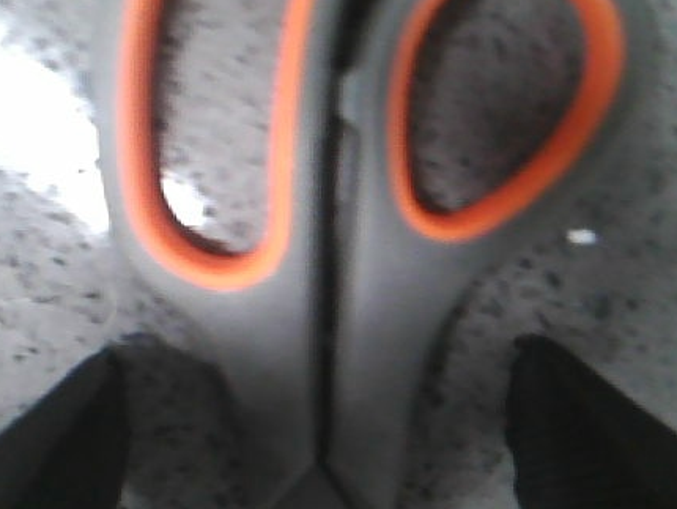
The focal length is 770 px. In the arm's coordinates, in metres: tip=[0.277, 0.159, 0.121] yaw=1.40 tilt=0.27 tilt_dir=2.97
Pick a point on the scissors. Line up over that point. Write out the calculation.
Scissors: pixel (350, 196)
Going straight down, the gripper lands at: (328, 402)
Offset right in the picture ~ 0.005 m
Offset up in the picture ~ 0.031 m
Picture right, in the arm's axes = (cos(yaw), sin(yaw)) = (cos(1.40), sin(1.40)) = (0.170, 0.985)
Picture up, in the arm's axes = (-sin(yaw), cos(yaw)) = (-0.985, 0.170)
Move = offset right * picture right + offset up * picture up = 0.005 * (0.170, 0.985) + 0.031 * (-0.985, 0.170) = (-0.030, 0.010) m
Target = tip + move = (0.277, 0.159) + (-0.030, 0.010) = (0.247, 0.169) m
Length of the move = sqrt((-0.030)**2 + 0.010**2) = 0.032 m
Lined up to begin with (within 0.02 m)? 0.032 >= 0.02, so no
